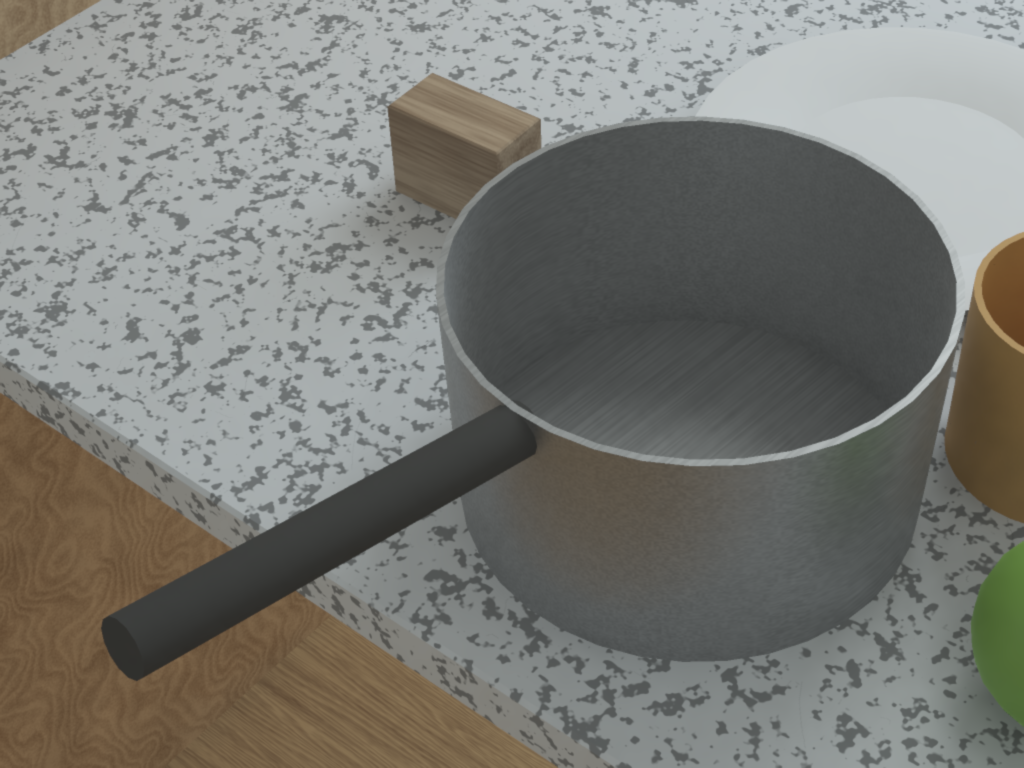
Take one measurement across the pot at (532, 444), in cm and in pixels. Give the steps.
Physical size ≈ 18.6 cm
Edge pixels: (523, 158), (538, 614)
Apparent size = √((538 − 523)² + (614 − 158)²) = 456 px
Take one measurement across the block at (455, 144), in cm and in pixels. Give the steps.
Physical size ≈ 6.2 cm
Edge pixels: (430, 206), (478, 93)
Apparent size = √((478 − 430)² + (206 − 93)²) = 123 px
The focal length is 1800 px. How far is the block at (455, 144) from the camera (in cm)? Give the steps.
Distance from the camera = focal length × physical size / apparent size = 1800 × 6.2 / 123 = 90.7 cm
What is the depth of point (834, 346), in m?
0.80
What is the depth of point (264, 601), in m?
0.57
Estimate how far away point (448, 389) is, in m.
0.71
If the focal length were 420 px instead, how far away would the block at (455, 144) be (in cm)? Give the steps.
Distance from the camera = focal length × physical size / apparent size = 420 × 6.2 / 123 = 21.2 cm
